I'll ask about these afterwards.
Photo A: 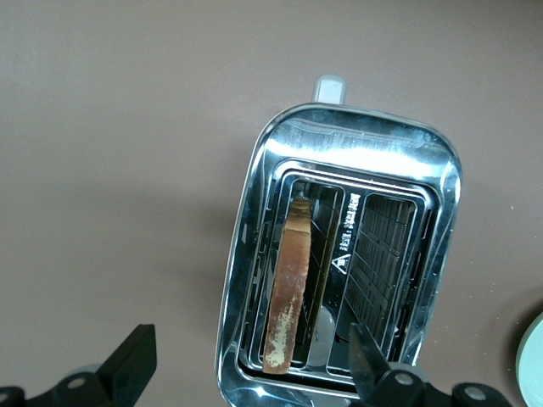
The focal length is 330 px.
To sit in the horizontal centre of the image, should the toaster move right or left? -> Left
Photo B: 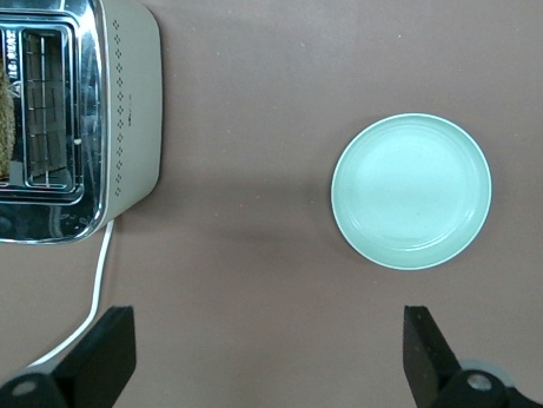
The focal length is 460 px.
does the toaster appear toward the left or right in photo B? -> Left
